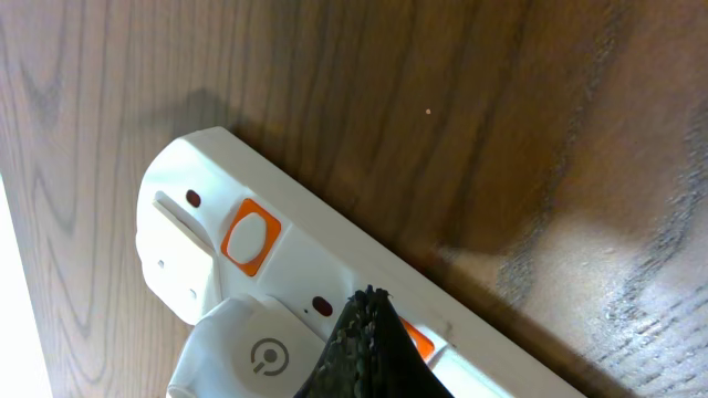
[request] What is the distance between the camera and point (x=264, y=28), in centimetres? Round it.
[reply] 11 cm
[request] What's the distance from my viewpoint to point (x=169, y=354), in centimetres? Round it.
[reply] 24 cm
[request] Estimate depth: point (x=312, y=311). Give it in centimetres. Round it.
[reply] 10 cm
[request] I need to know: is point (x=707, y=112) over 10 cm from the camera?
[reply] No
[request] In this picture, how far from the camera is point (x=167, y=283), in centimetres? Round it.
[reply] 14 cm
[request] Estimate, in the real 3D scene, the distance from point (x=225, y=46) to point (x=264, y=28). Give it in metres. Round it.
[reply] 0.02 m
